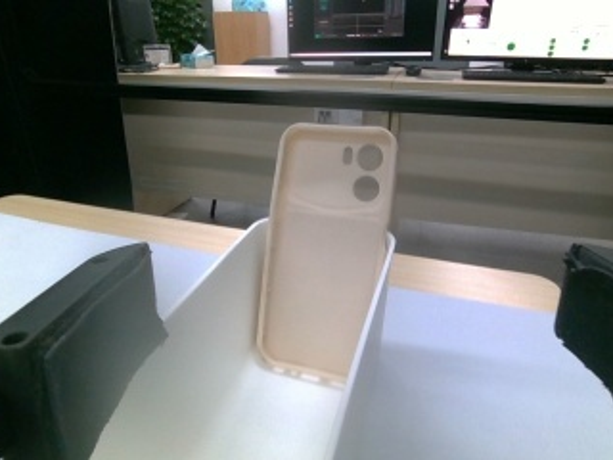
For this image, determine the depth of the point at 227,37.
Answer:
approximately 4.376 m
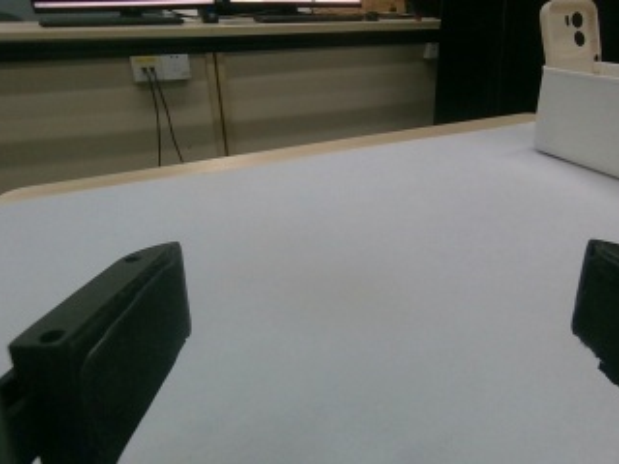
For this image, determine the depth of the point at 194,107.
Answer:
approximately 1.438 m
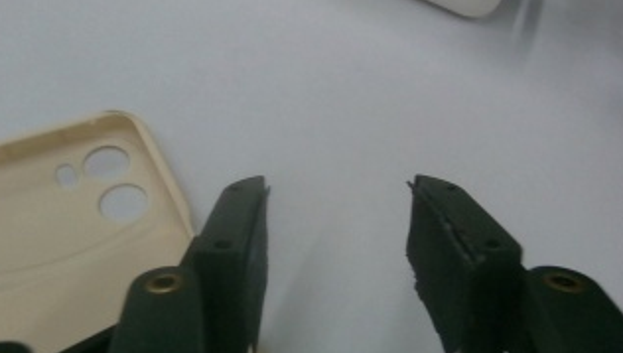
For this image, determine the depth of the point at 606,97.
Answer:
approximately 0.271 m
